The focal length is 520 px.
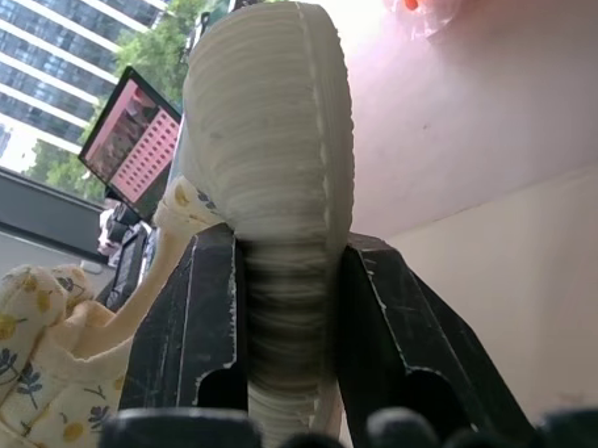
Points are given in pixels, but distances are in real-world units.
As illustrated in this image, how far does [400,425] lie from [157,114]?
2.747 ft

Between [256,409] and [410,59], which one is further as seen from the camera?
[410,59]

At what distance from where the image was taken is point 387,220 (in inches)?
13.09

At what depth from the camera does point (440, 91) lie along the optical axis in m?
0.34

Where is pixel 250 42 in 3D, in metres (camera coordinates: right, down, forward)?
(-0.008, -0.029, 0.083)

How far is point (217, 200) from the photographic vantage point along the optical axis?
0.09 metres

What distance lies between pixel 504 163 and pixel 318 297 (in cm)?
22.7

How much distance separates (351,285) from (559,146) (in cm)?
21.8

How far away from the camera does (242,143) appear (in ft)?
0.27

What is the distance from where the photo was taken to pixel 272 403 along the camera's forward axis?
0.09 meters

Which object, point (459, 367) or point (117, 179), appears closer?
point (459, 367)

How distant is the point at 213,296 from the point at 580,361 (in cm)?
19.7

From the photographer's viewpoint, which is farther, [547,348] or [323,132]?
[547,348]

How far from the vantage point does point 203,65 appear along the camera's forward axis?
8.6 centimetres

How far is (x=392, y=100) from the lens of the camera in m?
0.37

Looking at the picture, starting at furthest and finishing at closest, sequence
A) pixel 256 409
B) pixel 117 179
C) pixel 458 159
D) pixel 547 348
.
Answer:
pixel 117 179
pixel 458 159
pixel 547 348
pixel 256 409

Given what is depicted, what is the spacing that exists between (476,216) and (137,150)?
2.302ft

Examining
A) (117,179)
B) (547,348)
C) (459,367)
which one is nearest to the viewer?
(459,367)

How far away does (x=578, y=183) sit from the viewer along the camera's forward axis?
24.4cm

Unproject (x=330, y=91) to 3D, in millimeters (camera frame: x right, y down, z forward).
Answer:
(5, -21, 82)

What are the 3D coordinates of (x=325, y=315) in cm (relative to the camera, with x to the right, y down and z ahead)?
(0.4, 1.4, 8.2)

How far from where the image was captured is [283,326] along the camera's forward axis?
0.269ft
